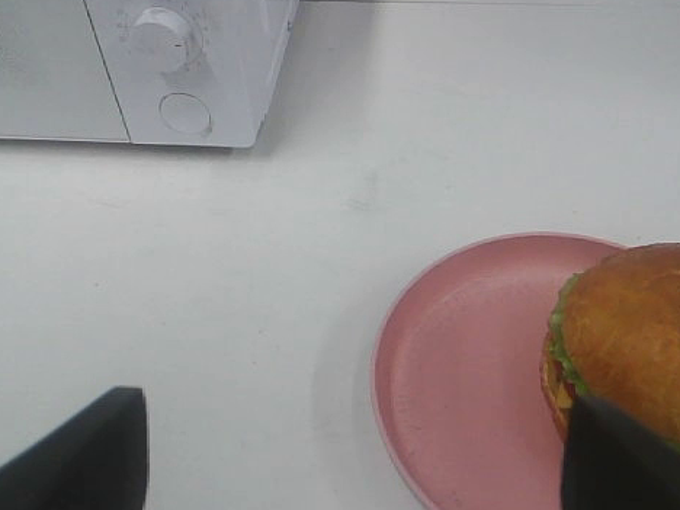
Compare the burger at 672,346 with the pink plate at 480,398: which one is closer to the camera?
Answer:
Pretty sure it's the burger.
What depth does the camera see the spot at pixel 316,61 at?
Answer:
Looks like 62.3 cm.
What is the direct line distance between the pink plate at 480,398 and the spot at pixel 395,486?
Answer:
Roughly 6.4 cm.
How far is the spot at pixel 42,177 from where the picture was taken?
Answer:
Maybe 53.6 cm.
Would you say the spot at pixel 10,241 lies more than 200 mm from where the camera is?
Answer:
yes
